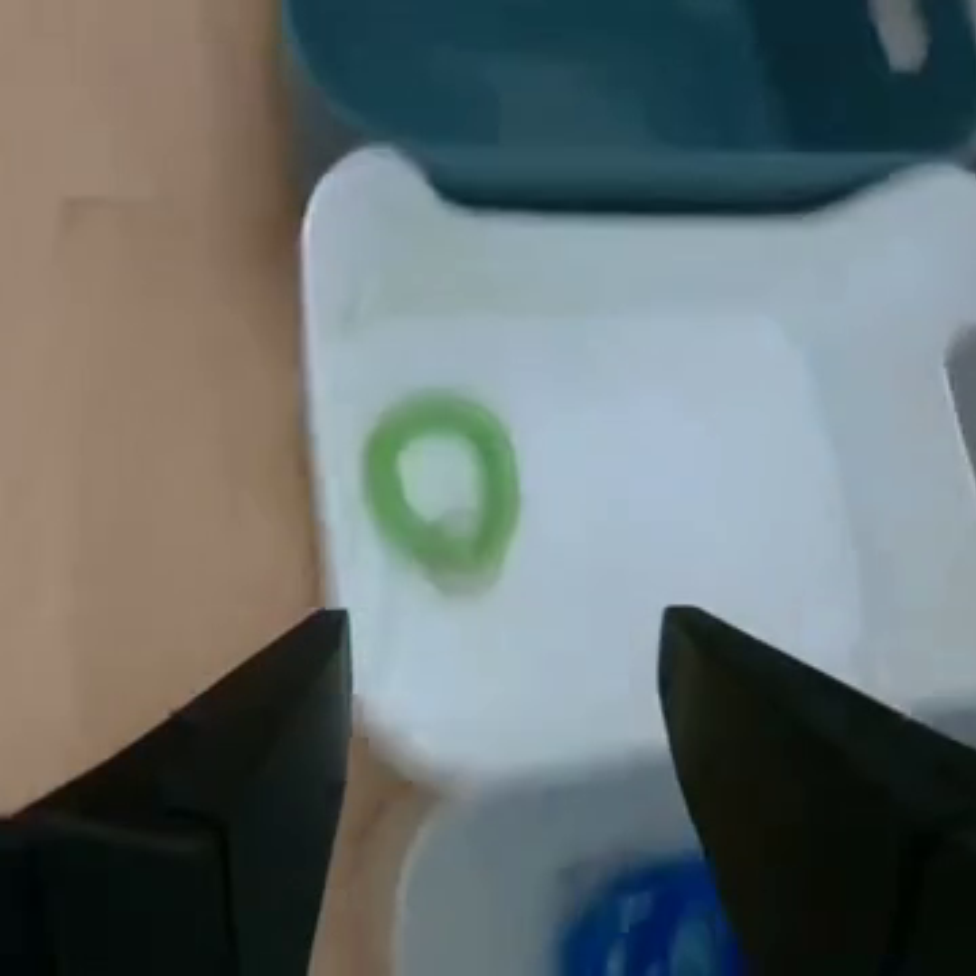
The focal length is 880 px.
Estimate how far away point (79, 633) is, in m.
0.232
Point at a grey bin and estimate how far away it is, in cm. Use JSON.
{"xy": [559, 104], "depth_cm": 30.6}
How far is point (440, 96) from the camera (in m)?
0.295
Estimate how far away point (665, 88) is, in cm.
31.7
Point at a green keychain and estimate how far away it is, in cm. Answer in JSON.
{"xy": [456, 551], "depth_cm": 25.5}
